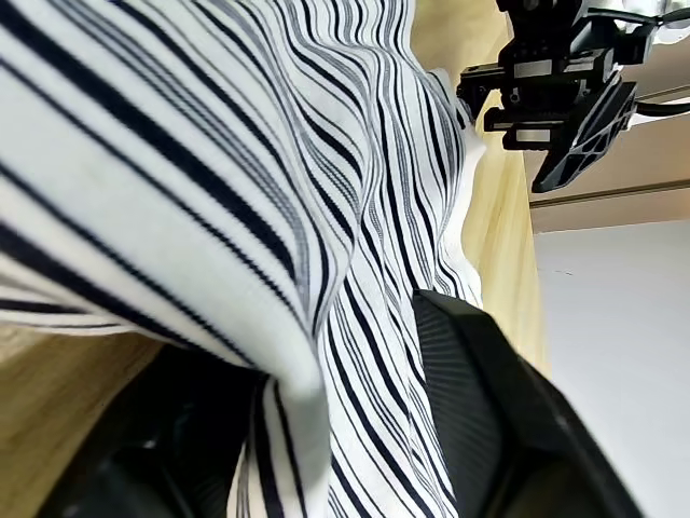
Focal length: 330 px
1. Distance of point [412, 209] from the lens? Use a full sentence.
The distance between the lens and point [412, 209] is 17.7 centimetres.
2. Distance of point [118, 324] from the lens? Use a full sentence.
The distance between the lens and point [118, 324] is 6.7 centimetres.
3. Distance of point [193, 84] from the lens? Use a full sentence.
The distance between the lens and point [193, 84] is 6.8 centimetres.
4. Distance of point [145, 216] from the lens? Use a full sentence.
The distance between the lens and point [145, 216] is 6.2 centimetres.
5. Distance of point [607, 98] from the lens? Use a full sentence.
The distance between the lens and point [607, 98] is 18.3 centimetres.
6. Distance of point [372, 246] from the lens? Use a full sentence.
The distance between the lens and point [372, 246] is 14.7 centimetres.
